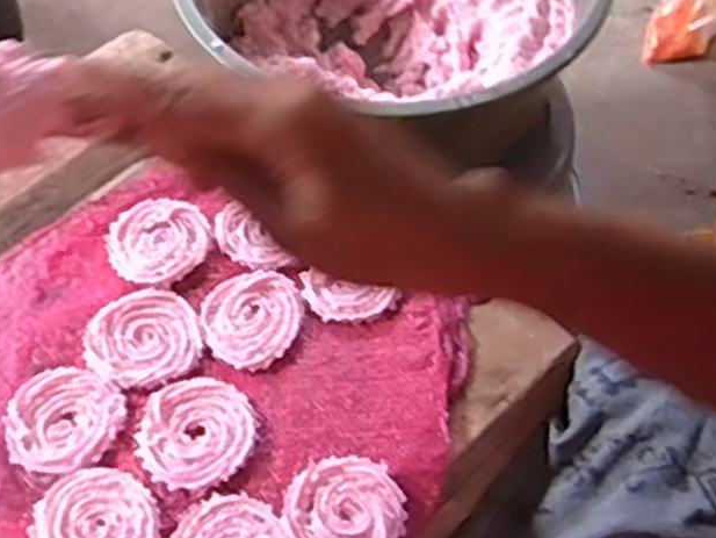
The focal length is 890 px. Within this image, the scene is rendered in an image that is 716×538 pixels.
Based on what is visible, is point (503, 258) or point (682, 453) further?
point (682, 453)

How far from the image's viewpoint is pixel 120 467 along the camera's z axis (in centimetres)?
60.3

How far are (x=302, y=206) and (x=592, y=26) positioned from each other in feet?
1.85

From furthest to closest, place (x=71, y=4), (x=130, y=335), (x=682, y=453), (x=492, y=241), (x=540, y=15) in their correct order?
(x=71, y=4) > (x=540, y=15) > (x=130, y=335) > (x=682, y=453) > (x=492, y=241)

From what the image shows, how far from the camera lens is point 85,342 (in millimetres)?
658

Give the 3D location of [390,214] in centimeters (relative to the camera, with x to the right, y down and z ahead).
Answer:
(1.2, -2.0, 32.3)

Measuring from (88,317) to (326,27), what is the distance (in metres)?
0.52

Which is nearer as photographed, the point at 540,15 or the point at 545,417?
the point at 545,417

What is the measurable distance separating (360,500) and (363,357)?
10.8cm

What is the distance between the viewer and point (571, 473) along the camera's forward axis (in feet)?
1.99

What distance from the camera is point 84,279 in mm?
691

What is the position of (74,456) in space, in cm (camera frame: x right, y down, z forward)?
(-18.8, 12.5, 61.1)

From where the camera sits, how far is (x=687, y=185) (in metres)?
1.10

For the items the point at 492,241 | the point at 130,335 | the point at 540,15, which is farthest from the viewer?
the point at 540,15

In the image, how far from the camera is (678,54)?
47.54 inches

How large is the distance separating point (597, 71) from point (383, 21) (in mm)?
391

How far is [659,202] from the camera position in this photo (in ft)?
3.65

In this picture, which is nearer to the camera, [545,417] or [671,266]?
[671,266]

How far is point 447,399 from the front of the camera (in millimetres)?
612

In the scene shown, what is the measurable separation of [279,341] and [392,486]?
0.14m

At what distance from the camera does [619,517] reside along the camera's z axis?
57.2 cm

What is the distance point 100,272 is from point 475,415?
305 mm

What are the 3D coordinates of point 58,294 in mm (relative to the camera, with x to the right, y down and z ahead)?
(-223, 19, 685)
